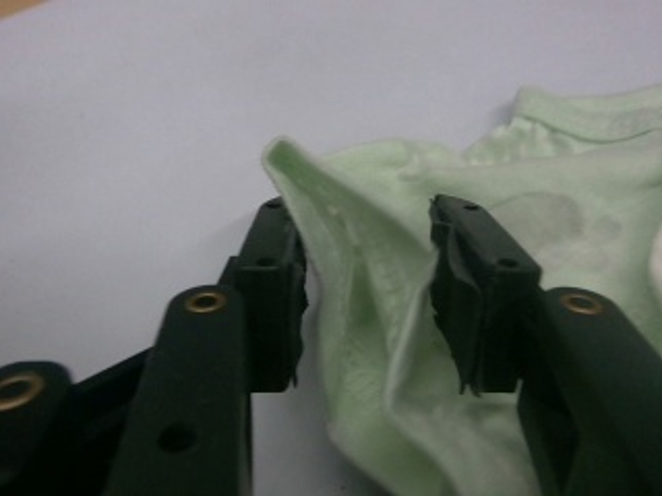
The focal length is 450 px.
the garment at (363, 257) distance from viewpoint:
106 mm.
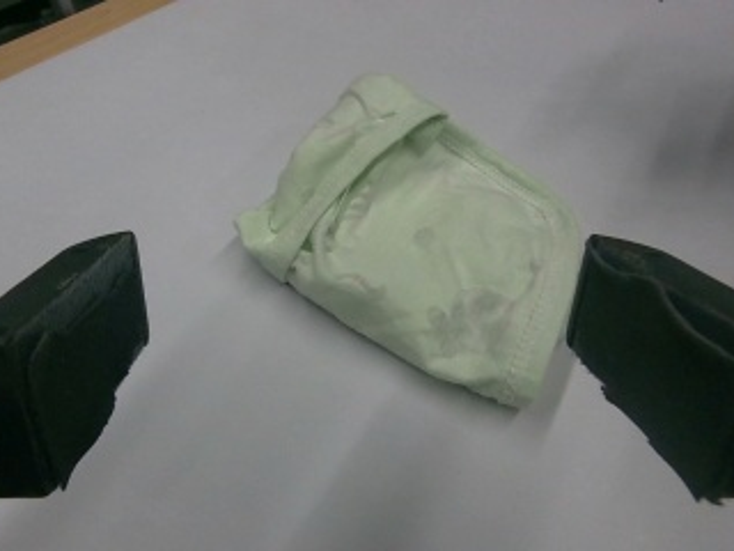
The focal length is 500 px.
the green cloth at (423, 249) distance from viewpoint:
181 mm.
